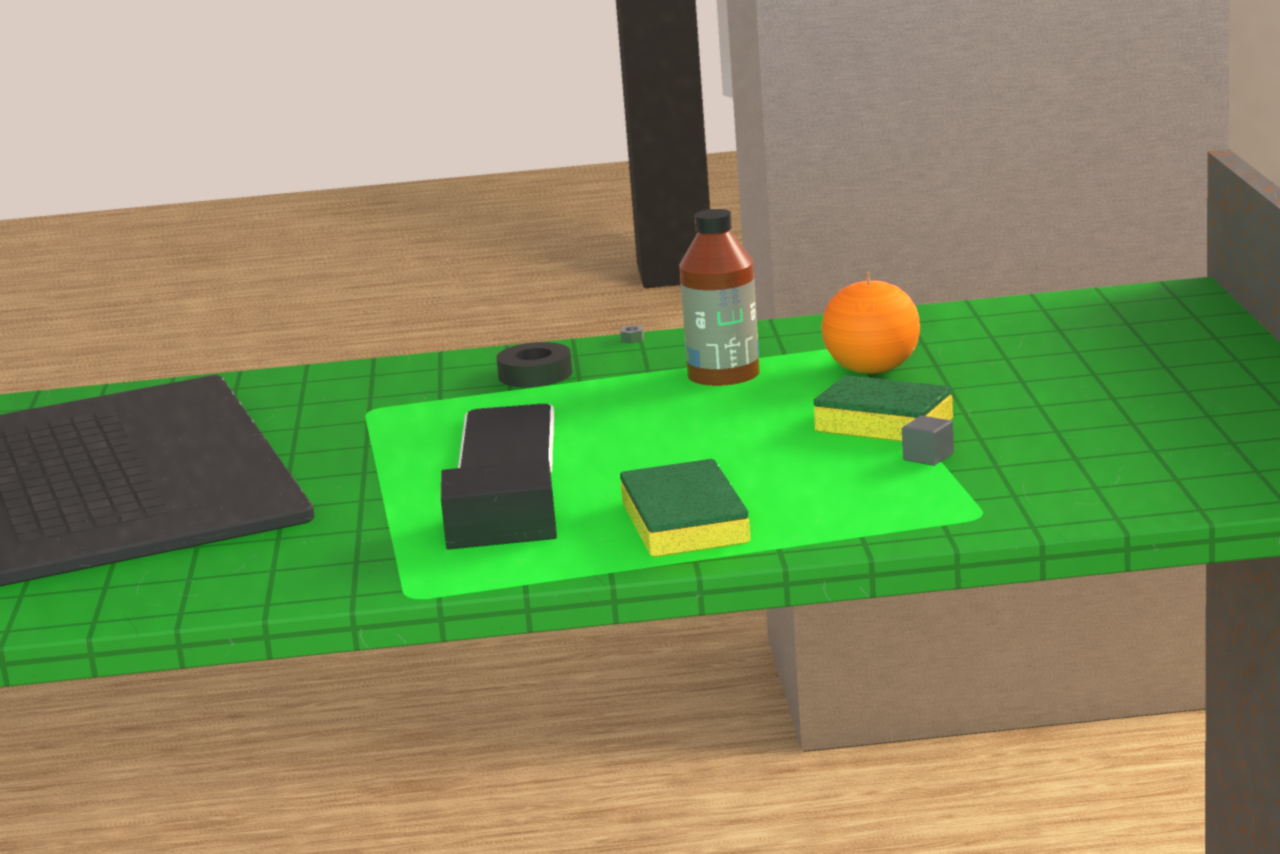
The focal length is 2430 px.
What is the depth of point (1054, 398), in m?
1.942
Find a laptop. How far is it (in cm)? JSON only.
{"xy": [136, 478], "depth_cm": 189.5}
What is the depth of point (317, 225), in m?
6.128
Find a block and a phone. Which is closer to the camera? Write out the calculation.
Block: at (497, 504), depth ~ 173.4 cm
Phone: at (507, 435), depth ~ 193.4 cm
Compare the depths: 173.4 < 193.4
Answer: block
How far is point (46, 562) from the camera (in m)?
1.752
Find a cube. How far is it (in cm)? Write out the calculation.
Location: (927, 440)
Endpoints: (902, 440), (953, 440)
Span in pixels = 953 - 902 = 51 px
Actual span ~ 3.8 cm
Depth = focal length * actual span / span in pixels = 2430 * 3.8 / 51 = 181.1 cm
